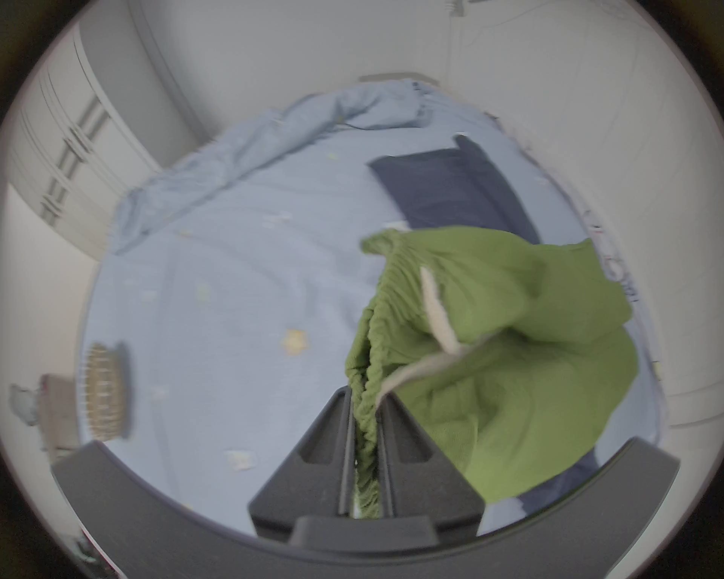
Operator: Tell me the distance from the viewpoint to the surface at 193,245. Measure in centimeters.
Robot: 36.4 cm.
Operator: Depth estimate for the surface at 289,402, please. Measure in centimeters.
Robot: 21.9 cm.
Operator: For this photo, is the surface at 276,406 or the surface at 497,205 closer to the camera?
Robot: The surface at 276,406.
